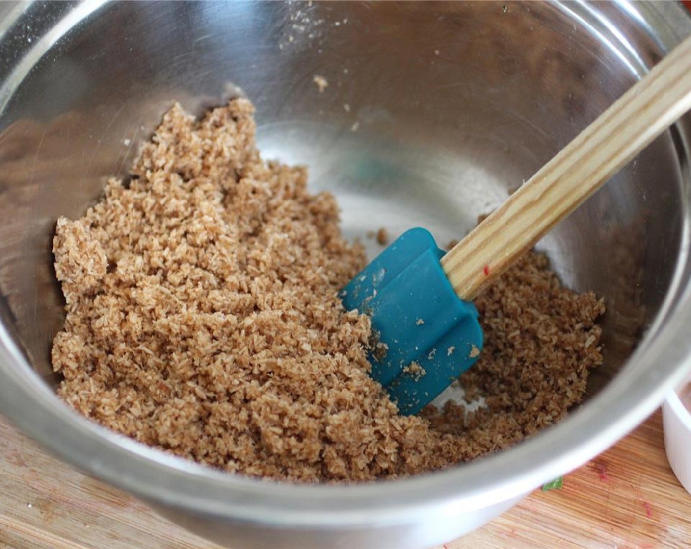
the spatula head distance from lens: 407 mm
